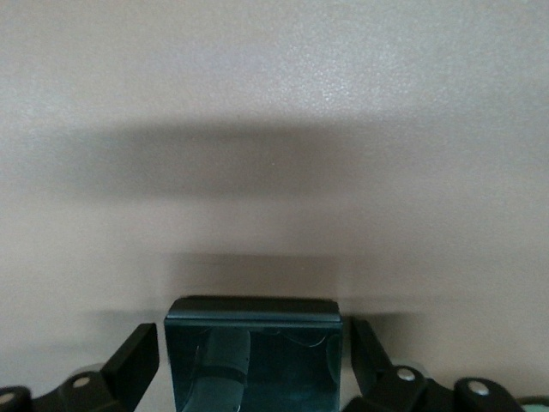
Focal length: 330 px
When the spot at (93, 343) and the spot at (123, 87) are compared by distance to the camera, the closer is the spot at (123, 87).
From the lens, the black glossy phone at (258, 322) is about 0.13 m away.
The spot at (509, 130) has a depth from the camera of 0.12 m.
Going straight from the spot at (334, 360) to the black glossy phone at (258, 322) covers 0.04 m.
